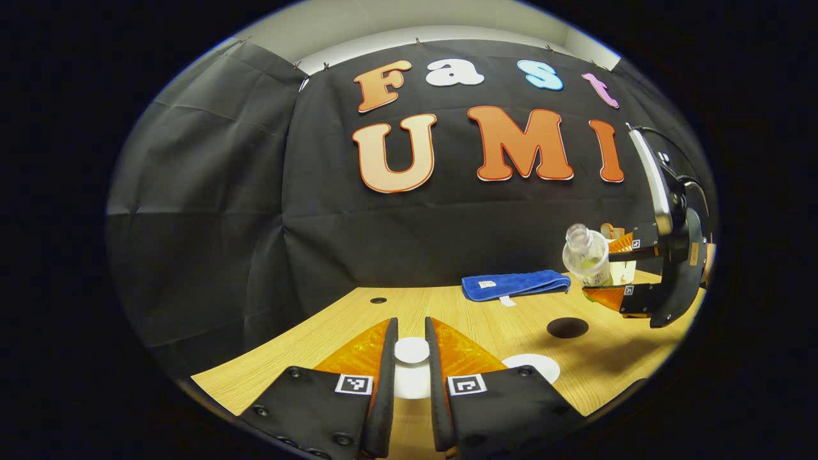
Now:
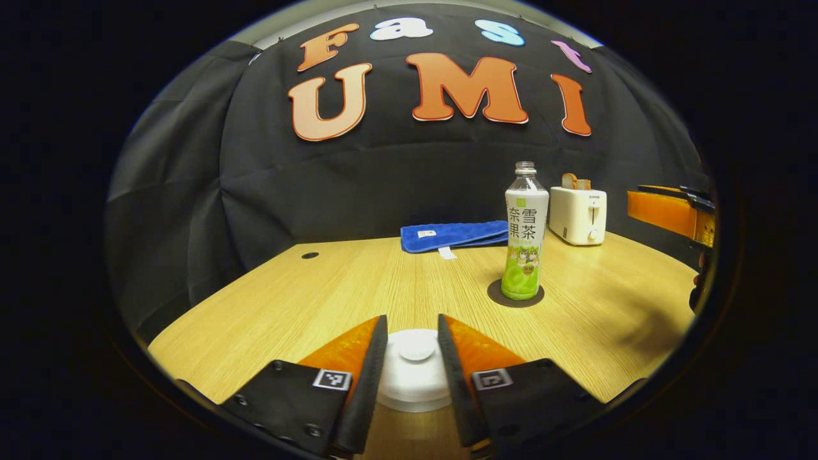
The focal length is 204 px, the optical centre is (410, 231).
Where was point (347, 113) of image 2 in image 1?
[416, 168]
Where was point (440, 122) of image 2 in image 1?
[501, 182]
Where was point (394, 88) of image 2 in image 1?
[458, 143]
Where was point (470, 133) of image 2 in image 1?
[526, 192]
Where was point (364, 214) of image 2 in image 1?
[430, 265]
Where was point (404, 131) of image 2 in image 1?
[469, 190]
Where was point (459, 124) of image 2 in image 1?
[517, 183]
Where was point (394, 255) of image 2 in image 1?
[460, 303]
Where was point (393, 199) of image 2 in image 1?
[458, 251]
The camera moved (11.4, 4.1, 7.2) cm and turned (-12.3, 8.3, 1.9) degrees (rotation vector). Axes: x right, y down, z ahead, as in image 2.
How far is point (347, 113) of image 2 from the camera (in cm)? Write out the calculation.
In image 1: (416, 168)
Lens distortion: too large to triangulate
Depth by eye ≈ 51.3 cm
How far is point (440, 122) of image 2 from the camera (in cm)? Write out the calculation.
In image 1: (501, 182)
Lens distortion: too large to triangulate
Depth by eye ≈ 51.8 cm
